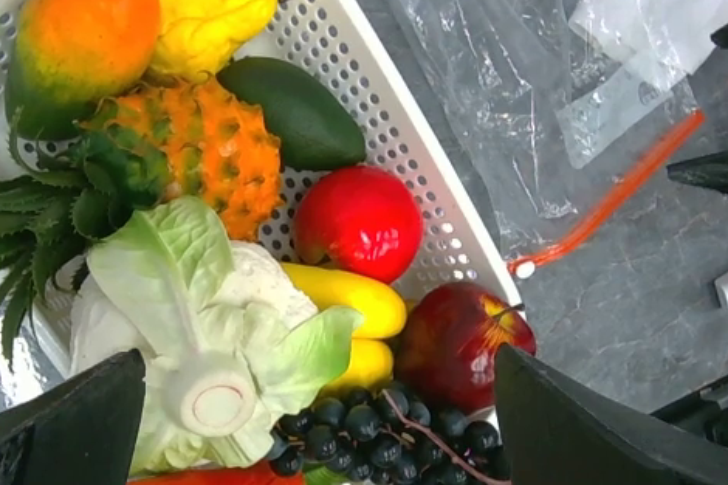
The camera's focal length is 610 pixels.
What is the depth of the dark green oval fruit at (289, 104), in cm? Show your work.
Physical size ≈ 8.3 cm
Edge pixels: (252, 57), (339, 167)
Size in the image = √((339 − 252)² + (167 − 57)²) = 140 px
Distance = focal length × physical size ÷ size in the image = 610 × 8.3 ÷ 140 = 36.2 cm
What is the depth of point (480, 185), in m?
0.478
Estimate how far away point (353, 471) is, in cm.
32.5
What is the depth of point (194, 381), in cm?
24.1
